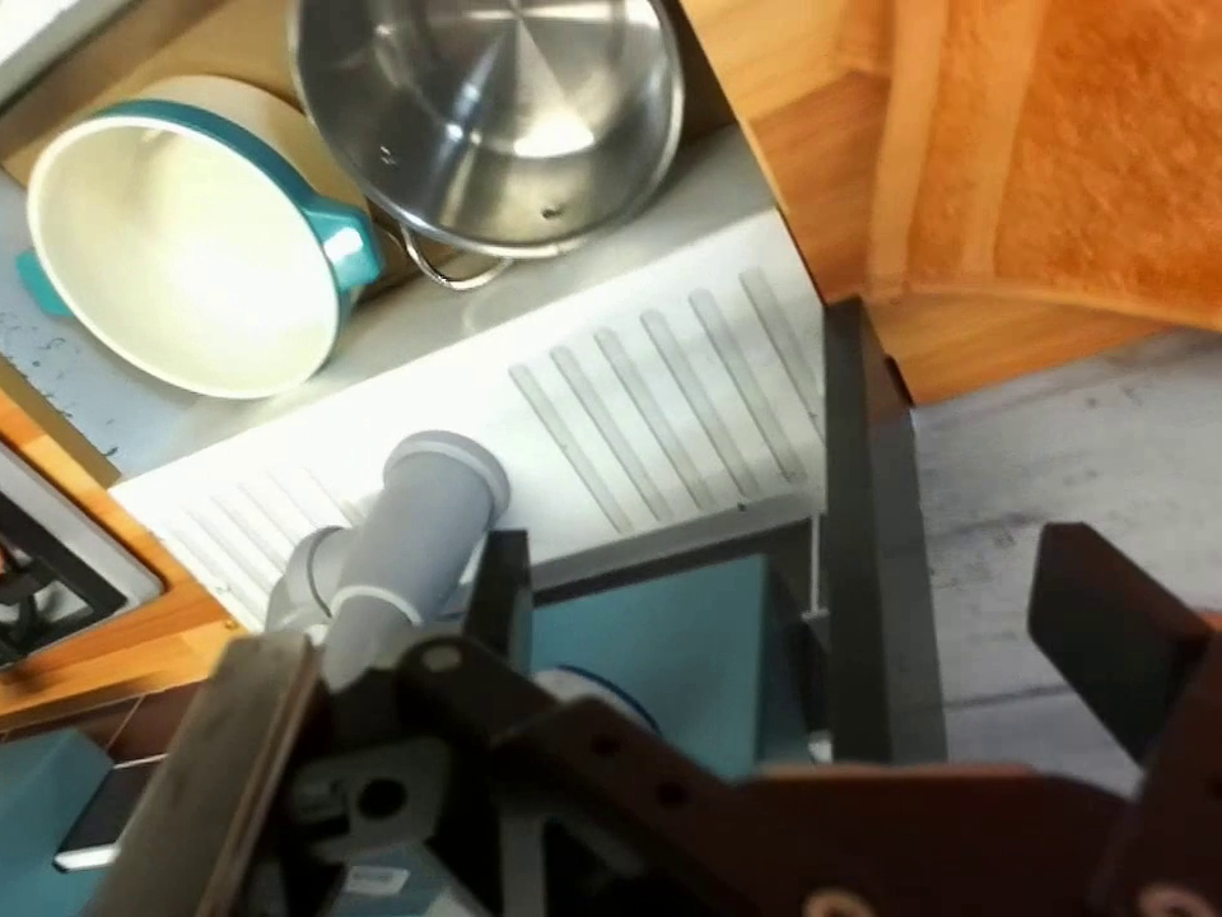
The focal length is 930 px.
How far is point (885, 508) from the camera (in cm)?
24.0
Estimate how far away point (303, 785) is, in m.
0.097
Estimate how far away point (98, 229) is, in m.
0.389
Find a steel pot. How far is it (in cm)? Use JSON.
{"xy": [483, 140], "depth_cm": 35.6}
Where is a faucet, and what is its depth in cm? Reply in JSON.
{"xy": [418, 527], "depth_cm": 33.3}
